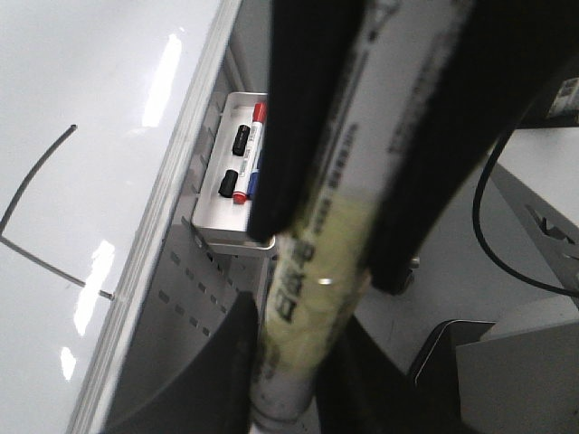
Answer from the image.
So how far away from us is the spot at x=5, y=339 in this picture?
About 9.7 inches.

Nearer to camera: the spot at x=233, y=365, or the spot at x=0, y=103?
The spot at x=233, y=365.

Which one is closer up, the spot at x=133, y=86 or the spot at x=456, y=21?
The spot at x=456, y=21.

From this vantage point, how far off is the spot at x=289, y=298?
About 3.4 inches.

Is the camera more than 2 inches away from the spot at x=343, y=155?
Yes.

Tell me the distance between the spot at x=233, y=365 and the spot at x=456, y=21.
About 2.6 inches.

